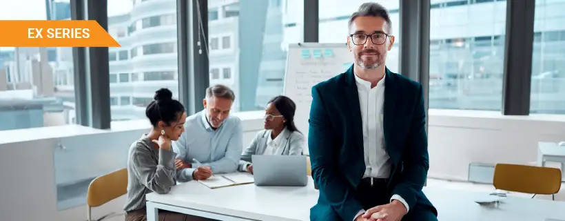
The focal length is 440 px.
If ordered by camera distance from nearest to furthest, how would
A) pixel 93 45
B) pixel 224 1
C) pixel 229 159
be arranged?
pixel 229 159
pixel 93 45
pixel 224 1

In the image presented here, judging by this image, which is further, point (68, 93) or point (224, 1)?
point (224, 1)

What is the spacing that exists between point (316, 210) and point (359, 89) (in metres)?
0.52

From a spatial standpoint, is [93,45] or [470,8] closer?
[93,45]

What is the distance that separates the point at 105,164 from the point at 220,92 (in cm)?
121

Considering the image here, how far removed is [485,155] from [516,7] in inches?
64.5

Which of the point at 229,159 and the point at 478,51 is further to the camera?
the point at 478,51

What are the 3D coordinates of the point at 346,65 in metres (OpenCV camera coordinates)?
(0.60, -0.42, 4.13)

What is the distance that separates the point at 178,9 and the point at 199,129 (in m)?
1.69

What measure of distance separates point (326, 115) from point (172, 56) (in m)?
2.78

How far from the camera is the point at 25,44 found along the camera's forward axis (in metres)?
3.27

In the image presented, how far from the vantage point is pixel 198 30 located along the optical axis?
13.6 ft

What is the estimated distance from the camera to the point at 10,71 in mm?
3213

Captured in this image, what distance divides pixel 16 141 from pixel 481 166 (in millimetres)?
4433

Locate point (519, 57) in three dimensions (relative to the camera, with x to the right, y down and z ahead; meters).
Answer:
(2.58, -0.58, 4.79)

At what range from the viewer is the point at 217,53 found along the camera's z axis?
4480mm

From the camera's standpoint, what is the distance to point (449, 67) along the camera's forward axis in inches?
211

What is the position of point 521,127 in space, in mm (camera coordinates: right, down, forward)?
(2533, 179, 4660)

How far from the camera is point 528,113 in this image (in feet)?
15.9

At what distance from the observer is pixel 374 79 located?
1749mm

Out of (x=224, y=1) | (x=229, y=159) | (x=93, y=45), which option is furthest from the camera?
(x=224, y=1)

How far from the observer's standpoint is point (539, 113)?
495cm

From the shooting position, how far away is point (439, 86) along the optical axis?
544cm
